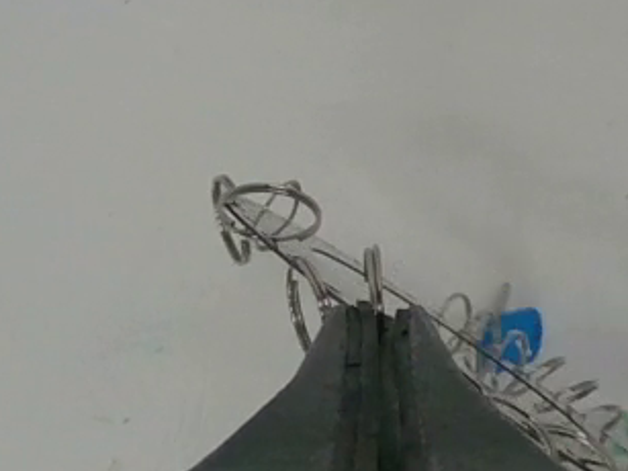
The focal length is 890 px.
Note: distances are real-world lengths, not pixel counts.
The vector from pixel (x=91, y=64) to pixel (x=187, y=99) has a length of 2.1 inches.
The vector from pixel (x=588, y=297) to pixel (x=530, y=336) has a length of 1.1 inches.
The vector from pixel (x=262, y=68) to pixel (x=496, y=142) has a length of 4.5 inches.
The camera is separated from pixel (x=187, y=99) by 16.6 inches.
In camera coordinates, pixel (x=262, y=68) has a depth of 16.4 inches.
